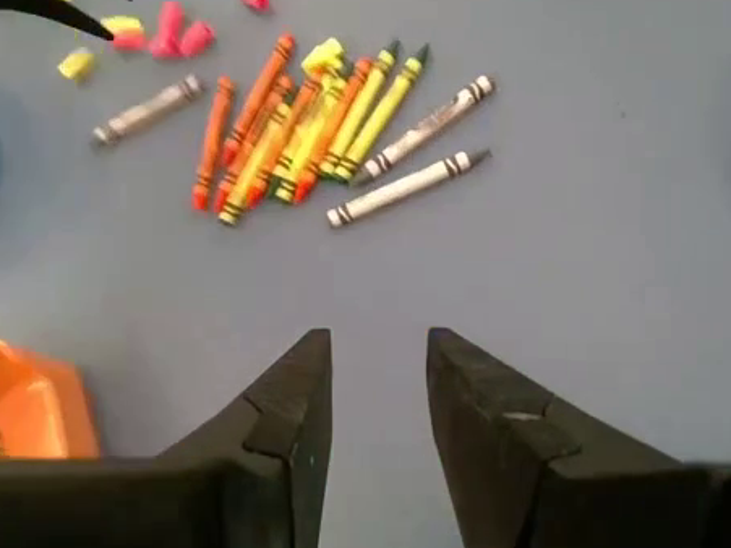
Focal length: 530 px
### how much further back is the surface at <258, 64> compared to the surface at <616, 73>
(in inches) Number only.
2.4

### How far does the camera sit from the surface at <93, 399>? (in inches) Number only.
11.7

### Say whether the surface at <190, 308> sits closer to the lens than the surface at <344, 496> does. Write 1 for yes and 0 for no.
0

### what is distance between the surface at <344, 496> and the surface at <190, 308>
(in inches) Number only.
5.2

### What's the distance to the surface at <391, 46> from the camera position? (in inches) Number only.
11.7

